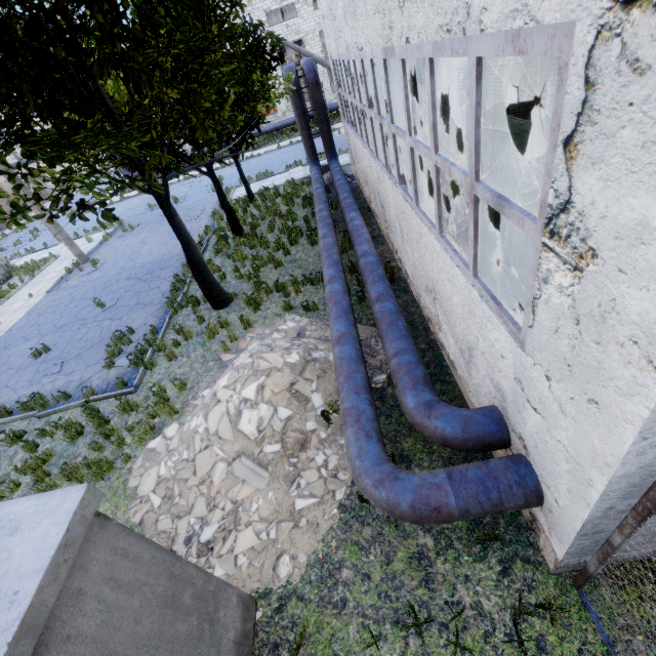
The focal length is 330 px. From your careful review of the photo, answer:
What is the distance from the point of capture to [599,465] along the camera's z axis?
8.17ft

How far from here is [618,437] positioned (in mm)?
2189

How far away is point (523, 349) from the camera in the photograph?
130 inches

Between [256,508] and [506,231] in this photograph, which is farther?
[506,231]

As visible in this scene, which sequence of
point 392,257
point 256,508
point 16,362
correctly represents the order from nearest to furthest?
point 256,508 < point 392,257 < point 16,362

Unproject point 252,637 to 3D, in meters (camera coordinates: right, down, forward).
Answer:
(-0.97, 3.99, 4.23)

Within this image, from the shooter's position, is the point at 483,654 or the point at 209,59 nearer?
the point at 483,654

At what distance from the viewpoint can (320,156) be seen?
22266mm

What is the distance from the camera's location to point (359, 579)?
4.48m

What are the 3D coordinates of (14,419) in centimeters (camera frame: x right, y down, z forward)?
(-884, 259, 926)

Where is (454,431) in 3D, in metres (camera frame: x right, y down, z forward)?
(1.69, 1.38, 4.39)

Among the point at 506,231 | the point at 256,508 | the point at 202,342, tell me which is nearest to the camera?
the point at 256,508

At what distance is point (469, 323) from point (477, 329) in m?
0.25

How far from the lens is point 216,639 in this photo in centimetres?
357

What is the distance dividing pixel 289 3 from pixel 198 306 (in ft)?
115

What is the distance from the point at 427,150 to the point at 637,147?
140 inches

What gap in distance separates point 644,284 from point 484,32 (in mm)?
2244

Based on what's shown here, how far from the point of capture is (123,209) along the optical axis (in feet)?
91.1

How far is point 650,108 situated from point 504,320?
237 cm

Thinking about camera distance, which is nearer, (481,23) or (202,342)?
(481,23)

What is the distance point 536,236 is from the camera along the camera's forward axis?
2.59 metres

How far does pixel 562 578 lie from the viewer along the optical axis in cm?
395

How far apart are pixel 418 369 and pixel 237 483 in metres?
3.73
